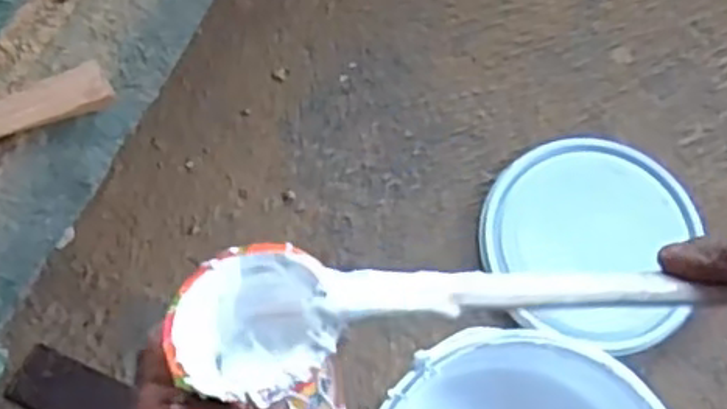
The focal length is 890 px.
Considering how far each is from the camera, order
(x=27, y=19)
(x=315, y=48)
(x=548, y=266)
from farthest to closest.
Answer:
(x=315, y=48), (x=548, y=266), (x=27, y=19)

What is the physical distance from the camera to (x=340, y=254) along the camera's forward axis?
2.362ft

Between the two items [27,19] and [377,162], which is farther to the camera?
[377,162]

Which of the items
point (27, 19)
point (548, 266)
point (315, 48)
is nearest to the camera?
point (27, 19)

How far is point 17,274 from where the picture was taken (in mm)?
505

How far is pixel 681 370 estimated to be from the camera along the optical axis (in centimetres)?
69.1

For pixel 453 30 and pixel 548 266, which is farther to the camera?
pixel 453 30

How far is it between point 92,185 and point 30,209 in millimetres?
40

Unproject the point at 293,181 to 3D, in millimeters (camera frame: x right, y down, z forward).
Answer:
(-57, -20, 733)

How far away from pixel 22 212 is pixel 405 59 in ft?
1.237

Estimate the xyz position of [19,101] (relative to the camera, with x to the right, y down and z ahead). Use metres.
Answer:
(-0.201, -0.060, 0.517)

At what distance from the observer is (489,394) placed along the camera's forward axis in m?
0.554

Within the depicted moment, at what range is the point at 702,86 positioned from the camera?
77.3cm

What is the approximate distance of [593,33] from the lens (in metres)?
0.783

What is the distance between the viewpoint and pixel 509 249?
70.8 cm

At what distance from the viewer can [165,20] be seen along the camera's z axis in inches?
22.21

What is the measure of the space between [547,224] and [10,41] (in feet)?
1.360

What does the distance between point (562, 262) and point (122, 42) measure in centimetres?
36.9

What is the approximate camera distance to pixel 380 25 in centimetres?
78.3

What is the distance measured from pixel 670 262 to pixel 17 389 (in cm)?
50.2

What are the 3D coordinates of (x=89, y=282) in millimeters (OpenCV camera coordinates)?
(-211, 59, 691)

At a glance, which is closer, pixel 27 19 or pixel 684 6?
pixel 27 19

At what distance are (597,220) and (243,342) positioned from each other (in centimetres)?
39.3
